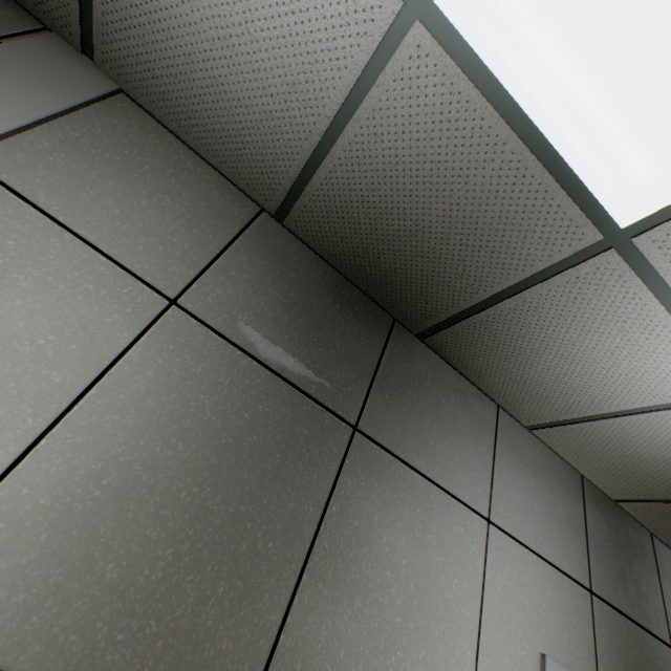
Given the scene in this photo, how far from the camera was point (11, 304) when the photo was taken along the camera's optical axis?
1.01 meters

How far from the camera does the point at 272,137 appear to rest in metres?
1.38

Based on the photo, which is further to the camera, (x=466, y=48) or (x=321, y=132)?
(x=321, y=132)

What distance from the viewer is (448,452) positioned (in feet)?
5.78

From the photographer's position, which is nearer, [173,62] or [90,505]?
[90,505]

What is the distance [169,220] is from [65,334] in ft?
1.98

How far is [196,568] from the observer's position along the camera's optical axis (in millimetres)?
1018

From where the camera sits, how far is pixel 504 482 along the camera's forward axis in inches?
75.2

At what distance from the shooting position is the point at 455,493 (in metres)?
1.68

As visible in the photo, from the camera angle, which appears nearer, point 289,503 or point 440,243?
point 289,503

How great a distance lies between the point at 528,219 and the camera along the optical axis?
4.09 ft

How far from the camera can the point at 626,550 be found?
2.33m

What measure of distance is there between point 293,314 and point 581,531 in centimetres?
229

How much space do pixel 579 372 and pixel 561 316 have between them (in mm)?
404

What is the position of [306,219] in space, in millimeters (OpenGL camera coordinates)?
(-139, 558, -1616)

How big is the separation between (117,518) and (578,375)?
2027 mm

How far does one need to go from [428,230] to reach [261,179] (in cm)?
79

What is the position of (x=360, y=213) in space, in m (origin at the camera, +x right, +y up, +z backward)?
(0.11, 0.54, -1.49)

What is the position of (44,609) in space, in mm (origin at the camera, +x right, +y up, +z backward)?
(-718, -676, -828)

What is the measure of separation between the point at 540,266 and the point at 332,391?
1.01 m

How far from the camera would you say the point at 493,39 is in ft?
3.07

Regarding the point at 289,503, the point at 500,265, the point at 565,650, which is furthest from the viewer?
the point at 565,650

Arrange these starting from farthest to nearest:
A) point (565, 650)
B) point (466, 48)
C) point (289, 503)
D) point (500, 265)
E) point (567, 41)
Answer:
point (565, 650) → point (500, 265) → point (289, 503) → point (466, 48) → point (567, 41)
